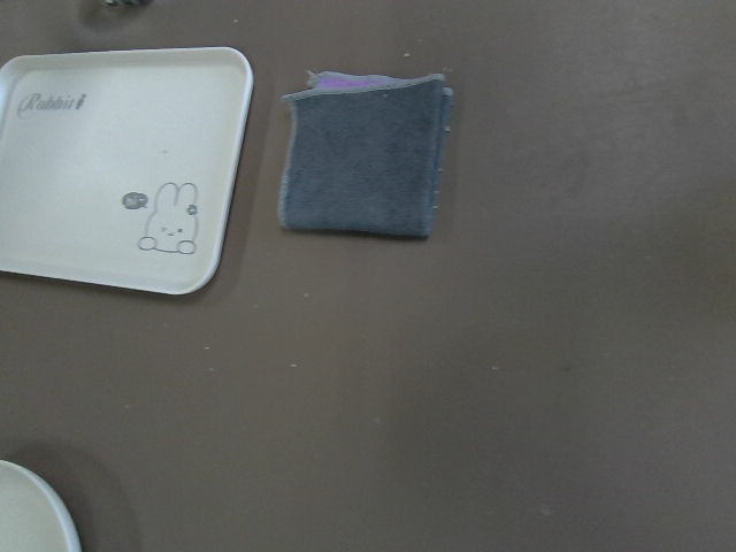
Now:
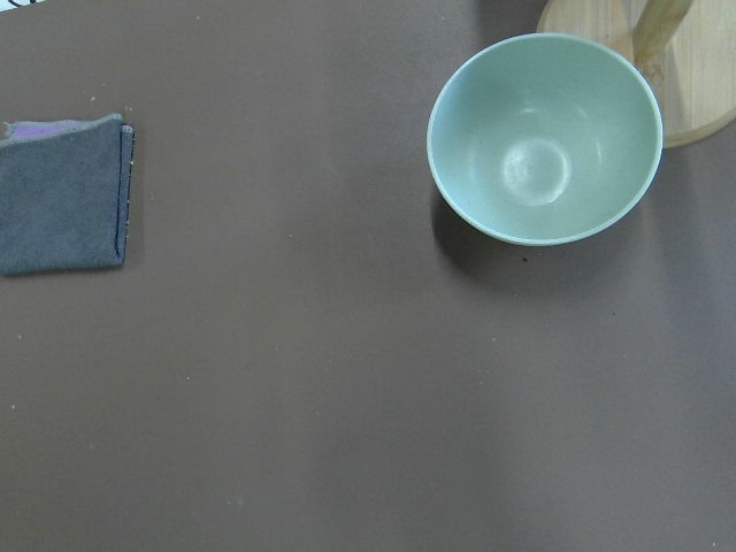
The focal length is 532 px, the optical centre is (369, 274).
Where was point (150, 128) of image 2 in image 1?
[471, 94]
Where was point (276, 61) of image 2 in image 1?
[632, 35]
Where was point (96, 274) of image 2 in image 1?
[397, 242]
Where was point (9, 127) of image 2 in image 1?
[314, 76]
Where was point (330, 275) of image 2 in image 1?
[683, 286]
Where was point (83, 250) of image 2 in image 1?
[390, 215]
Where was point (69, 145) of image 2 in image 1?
[381, 102]
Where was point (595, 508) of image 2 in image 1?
out of view
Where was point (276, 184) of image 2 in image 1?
[622, 174]
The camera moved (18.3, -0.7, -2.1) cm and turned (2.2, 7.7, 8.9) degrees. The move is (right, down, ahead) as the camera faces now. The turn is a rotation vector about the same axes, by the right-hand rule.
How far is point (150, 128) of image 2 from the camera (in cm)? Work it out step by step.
In image 1: (471, 94)
Lens distortion: small
Without the rotation = (471, 94) rotated by (-2.2, -7.7, -8.9) degrees = (371, 111)
Shift in x = 371 - 150 = 221 px
Pixels from centre = 371 - 369 = 2 px
Depth = (focal length * move right - pixels from centre * move ahead) / shift = (532 * 18.3 - 2 * (-2.1)) / 221 = (9735.6 - (-4.2)) / 221 = 9739.8 / 221 = 44.1 cm
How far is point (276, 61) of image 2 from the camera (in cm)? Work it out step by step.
In image 1: (632, 35)
Lens distortion: small
Without the rotation = (632, 35) rotated by (-2.2, -7.7, -8.9) degrees = (510, 40)
Shift in x = 510 - 276 = 234 px
Pixels from centre = 510 - 369 = 141 px
Depth = (focal length * move right - pixels from centre * move ahead) / shift = (532 * 18.3 - 141 * (-2.1)) / 234 = (9735.6 - (-296.1)) / 234 = 10031.7 / 234 = 42.9 cm
